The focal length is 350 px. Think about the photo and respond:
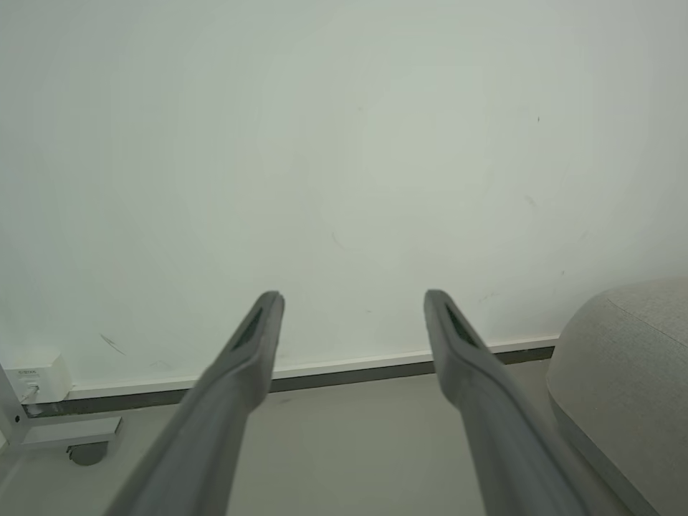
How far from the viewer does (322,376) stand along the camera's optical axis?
815 mm

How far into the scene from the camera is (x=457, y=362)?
7.8cm

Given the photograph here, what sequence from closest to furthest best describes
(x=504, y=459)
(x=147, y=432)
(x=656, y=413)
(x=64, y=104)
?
(x=504, y=459), (x=656, y=413), (x=64, y=104), (x=147, y=432)

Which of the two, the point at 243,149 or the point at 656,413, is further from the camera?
the point at 243,149

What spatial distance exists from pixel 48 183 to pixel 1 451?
1.544ft

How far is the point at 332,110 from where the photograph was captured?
2.023 feet

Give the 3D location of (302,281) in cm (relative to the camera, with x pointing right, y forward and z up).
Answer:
(-8.6, 72.2, -4.9)

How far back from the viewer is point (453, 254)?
0.76 metres

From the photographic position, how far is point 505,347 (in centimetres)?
87.2

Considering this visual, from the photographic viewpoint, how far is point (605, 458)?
538 millimetres

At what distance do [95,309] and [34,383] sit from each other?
18.9 centimetres

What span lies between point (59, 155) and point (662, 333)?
974mm

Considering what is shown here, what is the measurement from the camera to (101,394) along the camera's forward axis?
0.72 m

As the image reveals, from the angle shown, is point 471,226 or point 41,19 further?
point 471,226

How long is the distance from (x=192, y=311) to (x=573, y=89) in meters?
0.87

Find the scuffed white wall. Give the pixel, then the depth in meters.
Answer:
[345,142], 0.640 meters

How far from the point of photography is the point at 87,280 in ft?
2.12

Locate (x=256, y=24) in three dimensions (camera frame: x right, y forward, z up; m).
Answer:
(-0.137, 0.552, 0.366)
